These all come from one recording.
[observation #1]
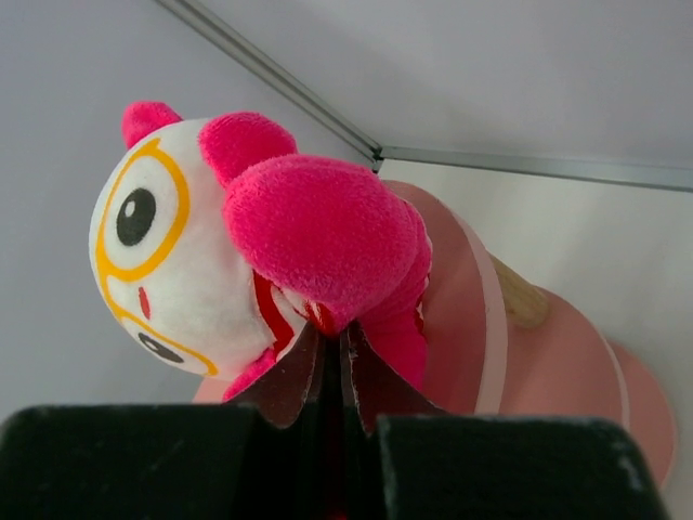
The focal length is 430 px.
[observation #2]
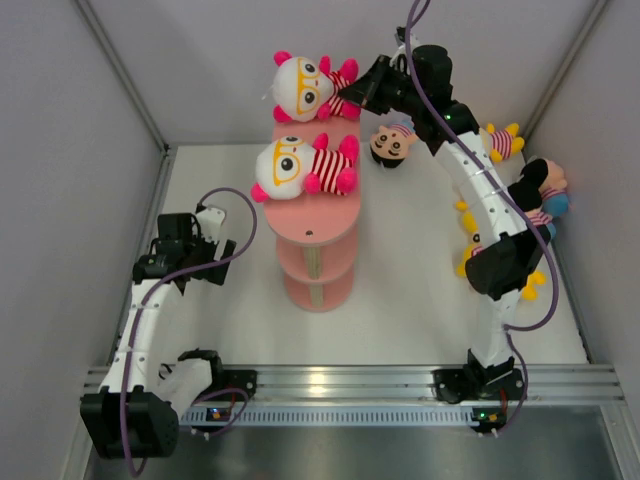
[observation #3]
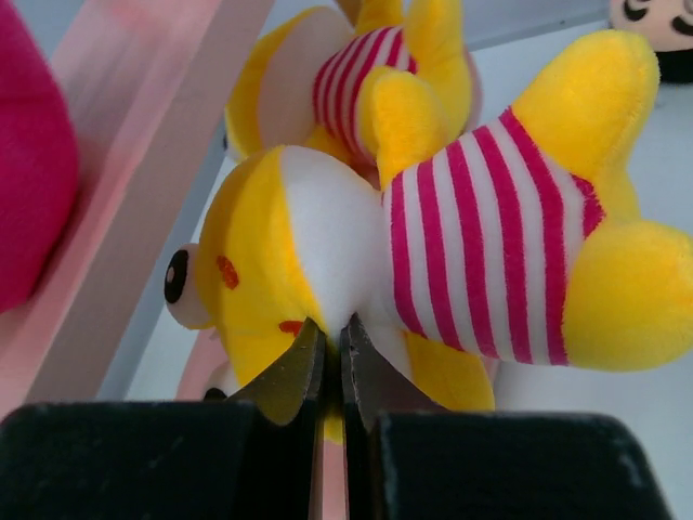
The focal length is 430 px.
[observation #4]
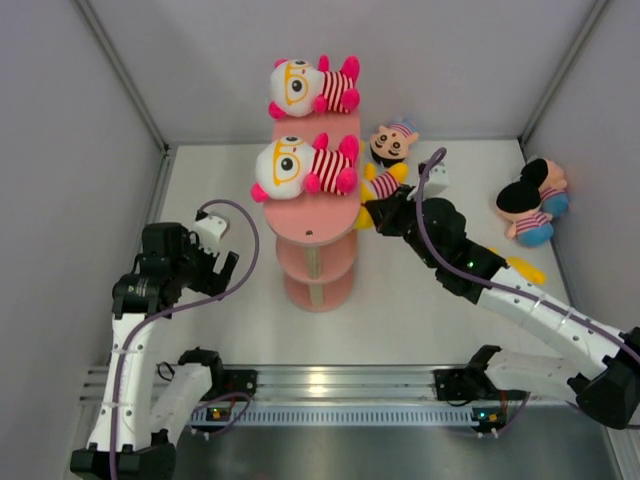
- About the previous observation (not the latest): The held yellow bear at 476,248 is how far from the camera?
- 0.128 meters
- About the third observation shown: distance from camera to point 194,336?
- 0.636 meters
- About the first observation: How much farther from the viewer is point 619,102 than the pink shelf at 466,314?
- 0.236 meters
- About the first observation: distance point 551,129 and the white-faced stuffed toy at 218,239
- 0.475 meters
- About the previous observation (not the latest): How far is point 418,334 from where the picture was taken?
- 0.147 meters
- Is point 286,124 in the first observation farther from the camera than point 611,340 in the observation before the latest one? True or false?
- True
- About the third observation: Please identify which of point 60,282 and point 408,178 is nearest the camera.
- Point 60,282
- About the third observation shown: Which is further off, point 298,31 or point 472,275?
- Point 298,31
